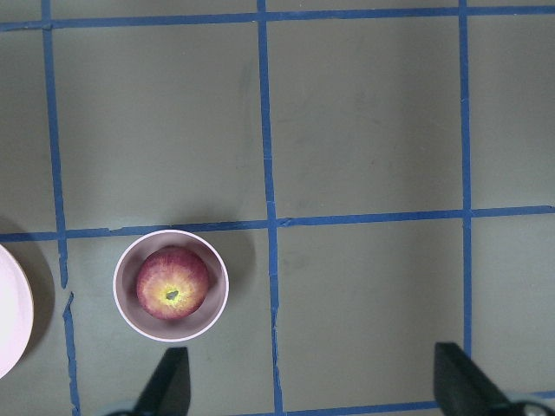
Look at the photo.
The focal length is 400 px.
**What's the depth of the surface at 382,388 in this frame?
(1) 10.1 inches
(2) 19.6 inches**
2

**How far does the camera sit from the surface at 319,193?
(1) 18.9 inches
(2) 10.3 inches**
1

**The surface at 309,76: less than 8 inches from camera?
(1) Yes
(2) No**
2

**Estimate the camera's range to the surface at 291,45.
(1) 10.3 inches
(2) 18.4 inches**
2

**What's the z-distance of the surface at 36,237 from the camera?
(1) 6.8 inches
(2) 18.4 inches
(3) 30.3 inches
(4) 11.2 inches**
2

**How far is the surface at 523,207 from where the picture was taken?
(1) 36.5 inches
(2) 68.7 inches
(3) 129.5 inches
(4) 19.4 inches**
4

